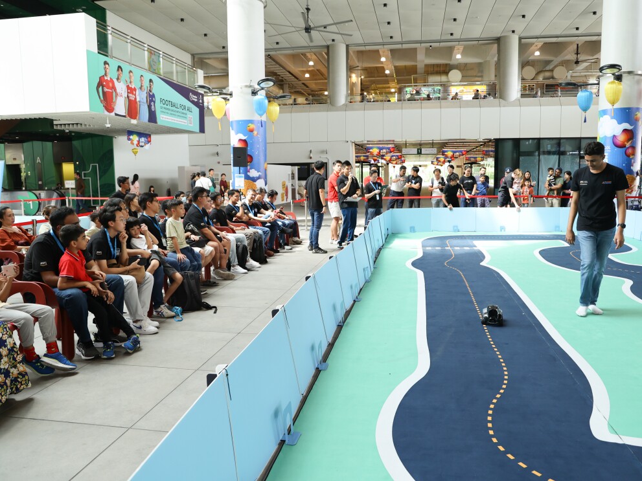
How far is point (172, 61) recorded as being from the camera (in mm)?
17774

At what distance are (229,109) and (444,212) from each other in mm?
6569

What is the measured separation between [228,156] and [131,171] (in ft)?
20.5

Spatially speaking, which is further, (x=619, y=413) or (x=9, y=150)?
(x=9, y=150)

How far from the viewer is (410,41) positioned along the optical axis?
81.9 ft

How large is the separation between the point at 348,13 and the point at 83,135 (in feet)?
38.6

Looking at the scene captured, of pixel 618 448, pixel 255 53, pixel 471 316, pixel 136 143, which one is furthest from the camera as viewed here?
pixel 136 143

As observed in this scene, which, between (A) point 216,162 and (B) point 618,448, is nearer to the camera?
(B) point 618,448

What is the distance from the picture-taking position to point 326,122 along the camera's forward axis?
25.6 metres

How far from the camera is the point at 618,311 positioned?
5858 mm

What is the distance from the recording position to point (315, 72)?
33259 millimetres

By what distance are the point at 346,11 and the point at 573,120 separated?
1184 cm

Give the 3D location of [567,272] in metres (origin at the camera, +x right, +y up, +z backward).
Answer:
(3.94, -0.52, -8.15)

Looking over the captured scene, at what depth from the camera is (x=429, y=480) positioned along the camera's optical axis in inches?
104

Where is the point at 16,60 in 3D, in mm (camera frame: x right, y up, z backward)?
(-7677, 4544, -13074)

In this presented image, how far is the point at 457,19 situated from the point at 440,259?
618 inches

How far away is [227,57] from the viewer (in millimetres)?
27994

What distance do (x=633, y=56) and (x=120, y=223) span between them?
1338 centimetres

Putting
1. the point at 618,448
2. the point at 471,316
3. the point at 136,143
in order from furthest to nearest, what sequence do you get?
the point at 136,143 > the point at 471,316 > the point at 618,448

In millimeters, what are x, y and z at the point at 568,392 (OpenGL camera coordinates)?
(1794, -1103, -3690)

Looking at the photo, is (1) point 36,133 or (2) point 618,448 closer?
(2) point 618,448

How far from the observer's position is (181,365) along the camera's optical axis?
4423 mm

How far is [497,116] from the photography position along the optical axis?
2411cm
